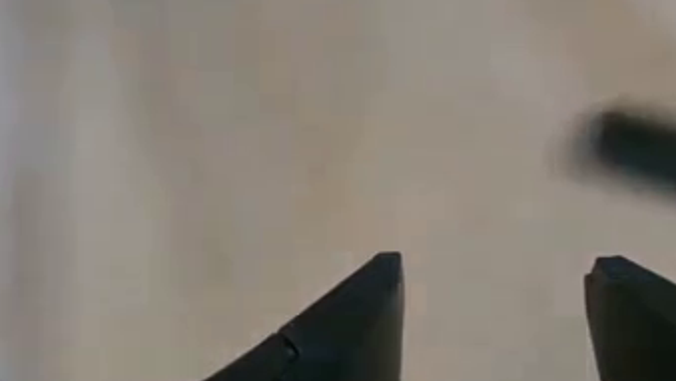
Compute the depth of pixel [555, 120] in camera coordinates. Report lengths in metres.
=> Looks like 0.21 m.
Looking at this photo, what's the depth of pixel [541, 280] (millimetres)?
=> Depth: 180 mm.
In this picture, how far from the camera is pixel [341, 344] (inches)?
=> That's 3 in.
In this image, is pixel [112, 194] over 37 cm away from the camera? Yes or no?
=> No
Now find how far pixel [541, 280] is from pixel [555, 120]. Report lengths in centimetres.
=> Looks like 6 cm.
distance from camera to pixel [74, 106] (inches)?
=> About 11 in.
